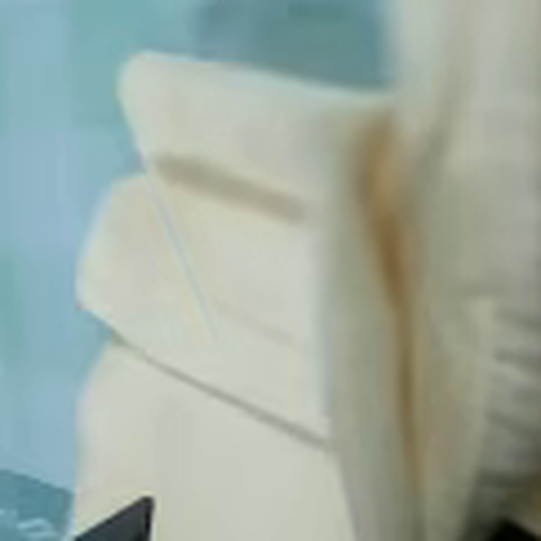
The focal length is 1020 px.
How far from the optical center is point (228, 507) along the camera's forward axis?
282 mm

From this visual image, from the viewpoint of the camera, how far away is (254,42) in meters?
0.26

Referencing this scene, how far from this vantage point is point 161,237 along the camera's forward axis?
29.2 cm

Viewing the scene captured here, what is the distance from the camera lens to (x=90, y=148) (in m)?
0.31

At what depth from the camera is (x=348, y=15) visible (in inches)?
9.42

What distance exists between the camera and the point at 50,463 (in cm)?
35.3

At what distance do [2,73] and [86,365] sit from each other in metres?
0.10

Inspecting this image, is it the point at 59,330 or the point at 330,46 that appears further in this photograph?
the point at 59,330

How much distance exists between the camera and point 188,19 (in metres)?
0.27

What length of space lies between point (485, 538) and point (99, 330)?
183 millimetres

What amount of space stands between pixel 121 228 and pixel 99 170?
0.75 inches

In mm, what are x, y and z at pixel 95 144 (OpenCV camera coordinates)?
(-53, -38, 310)

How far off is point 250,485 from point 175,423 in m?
0.03

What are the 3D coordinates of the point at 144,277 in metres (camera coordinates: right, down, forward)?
(-0.037, 0.002, 0.301)

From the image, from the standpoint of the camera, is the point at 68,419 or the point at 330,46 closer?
the point at 330,46

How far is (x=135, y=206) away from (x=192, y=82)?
0.156ft

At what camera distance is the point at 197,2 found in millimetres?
268

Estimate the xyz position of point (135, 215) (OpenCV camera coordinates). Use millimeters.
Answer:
(-40, -16, 302)

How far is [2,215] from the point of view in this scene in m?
0.35

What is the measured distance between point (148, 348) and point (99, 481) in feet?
0.18
